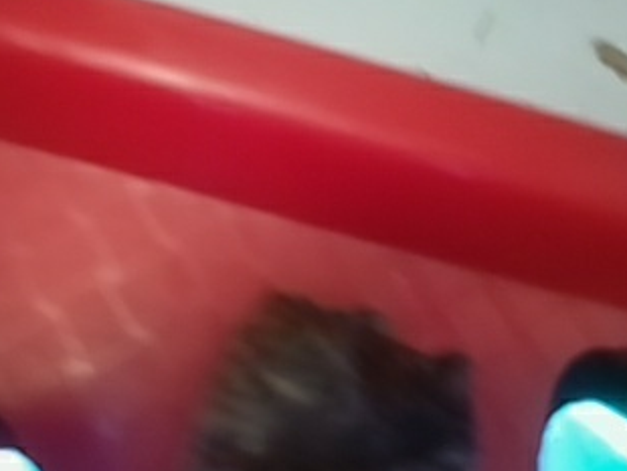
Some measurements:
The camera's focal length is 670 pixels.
Q: Let me know the depth of the spot at pixel <403, 300>. Tell me briefly.
A: Close to 0.090 meters.
Q: depth of the spot at pixel <534, 419>
Answer in a sentence.
A: I'd say 0.090 meters.
Q: What distance is the spot at pixel <128, 342> from the camera at? Tell me briefly.
A: About 0.085 meters from the camera.
Q: Could you work out the distance between the spot at pixel <403, 300> and the spot at pixel <71, 344>? Tell me briefly.
A: Roughly 0.043 meters in a straight line.
Q: Give me the depth of the spot at pixel <425, 277>. Tell me briefly.
A: 0.091 meters from the camera.
Q: How far would I have to move to get from the spot at pixel <3, 85> to the spot at pixel <128, 342> in a straight line? Tell me briefly.
A: Around 0.035 meters.
Q: Are the camera and the spot at pixel <71, 344> separated by more than 0.05 meters?
A: Yes.
